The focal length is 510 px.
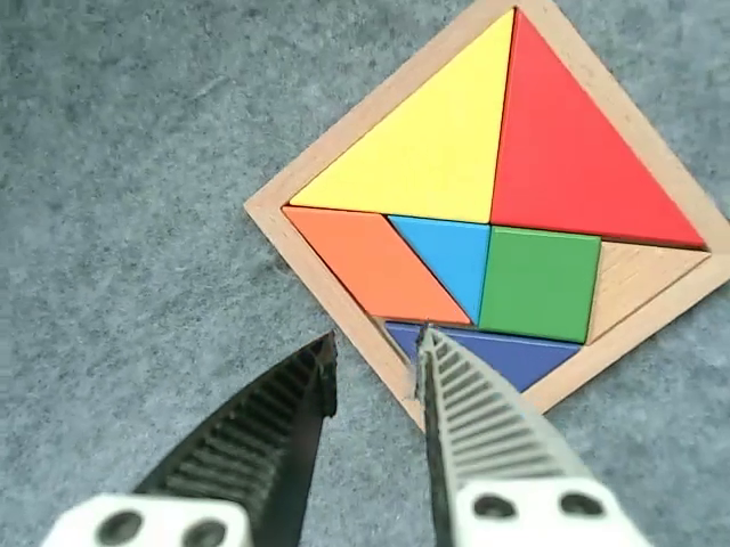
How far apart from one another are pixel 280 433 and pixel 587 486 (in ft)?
0.17

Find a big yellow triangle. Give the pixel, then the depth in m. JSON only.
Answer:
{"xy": [428, 147], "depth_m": 0.170}

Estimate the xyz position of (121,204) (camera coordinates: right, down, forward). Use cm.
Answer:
(-9.1, -2.6, 19.4)

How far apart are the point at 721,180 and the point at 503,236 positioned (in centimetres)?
7.4

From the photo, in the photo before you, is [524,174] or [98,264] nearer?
[524,174]

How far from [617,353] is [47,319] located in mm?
208

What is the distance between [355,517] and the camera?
0.631 feet

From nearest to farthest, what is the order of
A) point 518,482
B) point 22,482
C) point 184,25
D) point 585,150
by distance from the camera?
point 518,482 → point 585,150 → point 184,25 → point 22,482

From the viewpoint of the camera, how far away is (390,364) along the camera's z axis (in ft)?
0.60

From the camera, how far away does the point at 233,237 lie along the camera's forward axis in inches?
7.48

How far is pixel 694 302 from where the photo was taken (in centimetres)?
16.7

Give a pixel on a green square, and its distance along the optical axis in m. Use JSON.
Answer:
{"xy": [540, 283], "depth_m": 0.169}

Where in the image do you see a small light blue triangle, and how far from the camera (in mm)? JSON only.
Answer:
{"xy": [451, 250], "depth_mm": 172}

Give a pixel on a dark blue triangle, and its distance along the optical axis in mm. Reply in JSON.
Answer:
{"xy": [513, 354], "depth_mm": 173}

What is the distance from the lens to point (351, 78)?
0.18 metres

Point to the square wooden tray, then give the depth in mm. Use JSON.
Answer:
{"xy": [269, 210], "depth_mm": 179}

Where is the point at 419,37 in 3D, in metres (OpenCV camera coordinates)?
(0.018, -0.081, 0.177)

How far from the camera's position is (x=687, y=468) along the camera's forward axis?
0.18 m

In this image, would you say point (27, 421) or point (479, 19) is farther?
point (27, 421)

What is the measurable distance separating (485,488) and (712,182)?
149mm

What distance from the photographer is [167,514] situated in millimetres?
73

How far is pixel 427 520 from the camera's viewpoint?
18.9 cm

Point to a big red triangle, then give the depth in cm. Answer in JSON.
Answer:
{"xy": [565, 158], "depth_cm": 16.6}
